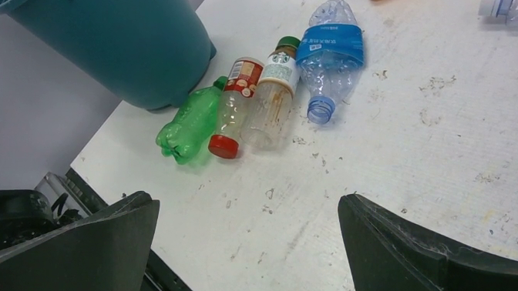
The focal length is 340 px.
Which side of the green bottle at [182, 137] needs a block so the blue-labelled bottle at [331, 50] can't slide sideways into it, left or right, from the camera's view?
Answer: right
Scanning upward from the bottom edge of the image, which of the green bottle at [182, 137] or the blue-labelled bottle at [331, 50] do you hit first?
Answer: the green bottle
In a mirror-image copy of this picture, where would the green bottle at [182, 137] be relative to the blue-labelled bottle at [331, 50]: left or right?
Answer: right
